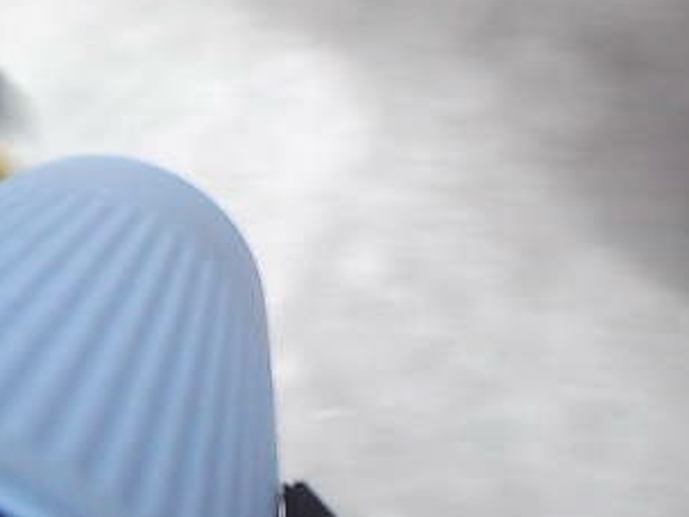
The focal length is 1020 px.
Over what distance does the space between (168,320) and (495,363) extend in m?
0.207

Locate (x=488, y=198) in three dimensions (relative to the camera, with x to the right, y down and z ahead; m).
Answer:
(0.043, -0.018, 0.316)

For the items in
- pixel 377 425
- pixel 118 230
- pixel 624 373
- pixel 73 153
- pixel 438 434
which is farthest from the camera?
pixel 73 153

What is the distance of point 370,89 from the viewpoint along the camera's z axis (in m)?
0.370

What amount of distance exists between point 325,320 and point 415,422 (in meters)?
0.061

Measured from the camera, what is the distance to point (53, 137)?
0.609m

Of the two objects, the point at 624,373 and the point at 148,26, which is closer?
the point at 624,373

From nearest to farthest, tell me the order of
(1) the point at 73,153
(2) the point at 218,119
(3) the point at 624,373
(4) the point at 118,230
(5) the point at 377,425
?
(4) the point at 118,230, (3) the point at 624,373, (5) the point at 377,425, (2) the point at 218,119, (1) the point at 73,153

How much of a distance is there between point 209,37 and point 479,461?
0.842 ft

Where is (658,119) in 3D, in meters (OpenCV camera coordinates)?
(0.080, -0.036, 0.272)

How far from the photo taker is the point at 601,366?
0.896 ft

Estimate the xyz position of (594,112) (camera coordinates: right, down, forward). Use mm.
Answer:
(68, -40, 289)

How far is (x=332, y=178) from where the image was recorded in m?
0.380

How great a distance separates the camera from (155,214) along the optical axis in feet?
0.438

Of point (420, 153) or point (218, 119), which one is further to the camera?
point (218, 119)

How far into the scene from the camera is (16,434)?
0.072 meters

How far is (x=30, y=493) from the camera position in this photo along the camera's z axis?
68 mm

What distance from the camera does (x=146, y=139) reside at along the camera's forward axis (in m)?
0.508

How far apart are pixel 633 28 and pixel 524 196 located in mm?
54

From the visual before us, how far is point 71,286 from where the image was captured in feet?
0.326

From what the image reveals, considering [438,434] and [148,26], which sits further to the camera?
[148,26]

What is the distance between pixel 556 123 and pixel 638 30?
3.3cm

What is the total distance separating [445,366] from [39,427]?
250 millimetres
